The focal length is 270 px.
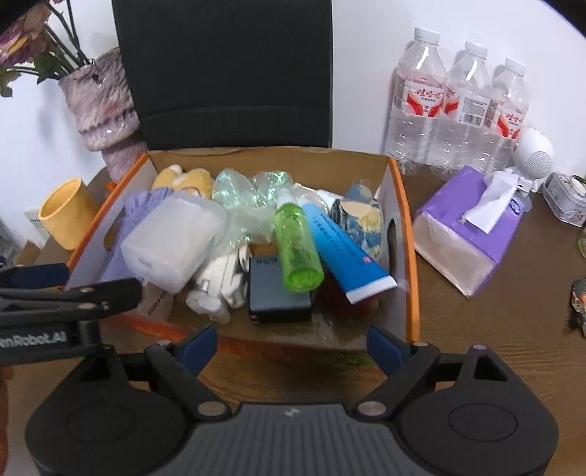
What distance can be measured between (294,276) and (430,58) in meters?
0.310

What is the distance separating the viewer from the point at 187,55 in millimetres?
211

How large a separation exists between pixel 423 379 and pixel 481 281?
8.27 inches

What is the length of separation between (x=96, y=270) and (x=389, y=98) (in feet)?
1.454

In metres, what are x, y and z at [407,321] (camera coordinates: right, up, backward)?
(0.078, -0.039, -0.171)

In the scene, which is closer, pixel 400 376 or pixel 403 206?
pixel 400 376

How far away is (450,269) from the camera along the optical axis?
0.248m

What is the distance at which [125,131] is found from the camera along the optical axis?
1.019 feet

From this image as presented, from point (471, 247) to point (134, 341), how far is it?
34.0cm

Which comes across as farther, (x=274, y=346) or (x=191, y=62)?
(x=191, y=62)

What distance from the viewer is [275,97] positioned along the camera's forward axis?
246 mm

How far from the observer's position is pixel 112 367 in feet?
0.217

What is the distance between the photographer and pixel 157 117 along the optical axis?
278mm

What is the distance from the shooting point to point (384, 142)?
0.385 metres

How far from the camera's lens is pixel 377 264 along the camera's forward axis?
0.219 metres

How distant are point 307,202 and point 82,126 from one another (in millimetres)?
356

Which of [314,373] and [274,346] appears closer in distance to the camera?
[274,346]

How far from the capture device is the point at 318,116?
258 millimetres

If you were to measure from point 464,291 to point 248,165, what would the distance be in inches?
11.41

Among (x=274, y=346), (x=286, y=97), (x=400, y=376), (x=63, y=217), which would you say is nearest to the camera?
(x=400, y=376)

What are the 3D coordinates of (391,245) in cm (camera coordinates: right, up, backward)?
(9.6, 1.9, -25.4)

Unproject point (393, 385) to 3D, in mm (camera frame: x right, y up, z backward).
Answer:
(27, -33, -65)

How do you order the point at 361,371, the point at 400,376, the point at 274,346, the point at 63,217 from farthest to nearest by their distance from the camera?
the point at 63,217
the point at 361,371
the point at 274,346
the point at 400,376
